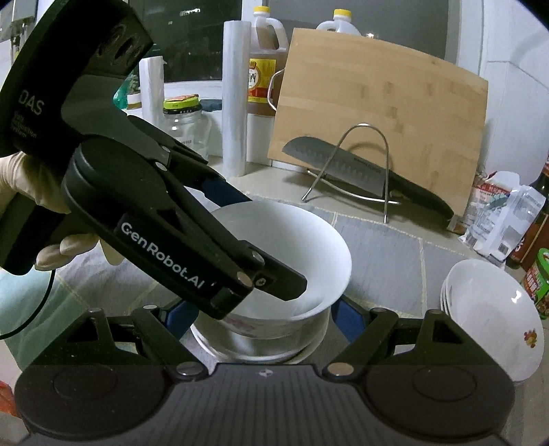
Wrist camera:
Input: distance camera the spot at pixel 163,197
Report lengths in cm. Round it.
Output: 9 cm
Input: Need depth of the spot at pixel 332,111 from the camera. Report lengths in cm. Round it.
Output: 36 cm
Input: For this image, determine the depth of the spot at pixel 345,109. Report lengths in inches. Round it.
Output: 14 in
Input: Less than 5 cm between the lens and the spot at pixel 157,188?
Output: No
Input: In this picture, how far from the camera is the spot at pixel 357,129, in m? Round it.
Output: 0.35 m
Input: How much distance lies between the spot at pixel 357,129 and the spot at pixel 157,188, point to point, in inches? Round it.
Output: 14 in
